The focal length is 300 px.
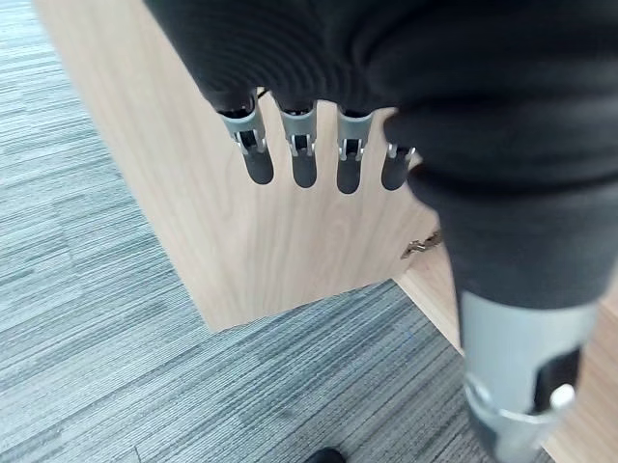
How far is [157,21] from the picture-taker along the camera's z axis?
66 millimetres

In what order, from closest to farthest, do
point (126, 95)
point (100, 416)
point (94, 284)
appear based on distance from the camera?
1. point (126, 95)
2. point (100, 416)
3. point (94, 284)

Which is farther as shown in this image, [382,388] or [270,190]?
[382,388]

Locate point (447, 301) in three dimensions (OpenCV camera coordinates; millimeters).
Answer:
(274, 107, 632)

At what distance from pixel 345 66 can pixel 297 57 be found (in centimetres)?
1.1

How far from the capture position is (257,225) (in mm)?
358

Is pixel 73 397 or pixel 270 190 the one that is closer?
pixel 270 190

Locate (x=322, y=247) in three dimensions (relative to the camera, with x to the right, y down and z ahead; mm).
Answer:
(10, -4, 475)

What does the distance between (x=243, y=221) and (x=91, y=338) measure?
0.410 m

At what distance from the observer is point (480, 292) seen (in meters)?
0.067

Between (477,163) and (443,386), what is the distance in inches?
25.06

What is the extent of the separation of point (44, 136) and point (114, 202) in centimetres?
31.2

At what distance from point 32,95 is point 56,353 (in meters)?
0.815

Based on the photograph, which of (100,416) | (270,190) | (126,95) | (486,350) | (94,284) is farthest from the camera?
(94,284)

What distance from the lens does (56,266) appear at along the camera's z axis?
0.593 meters

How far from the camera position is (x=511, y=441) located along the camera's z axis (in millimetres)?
88

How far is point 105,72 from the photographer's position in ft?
0.607

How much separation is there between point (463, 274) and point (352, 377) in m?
0.548

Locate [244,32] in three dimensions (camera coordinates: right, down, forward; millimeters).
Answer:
(-15, -46, 64)

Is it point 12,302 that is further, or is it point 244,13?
point 12,302

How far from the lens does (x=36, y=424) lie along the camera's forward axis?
44.9 cm

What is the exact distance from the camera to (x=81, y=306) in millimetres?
558

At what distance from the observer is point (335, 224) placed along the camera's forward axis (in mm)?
438
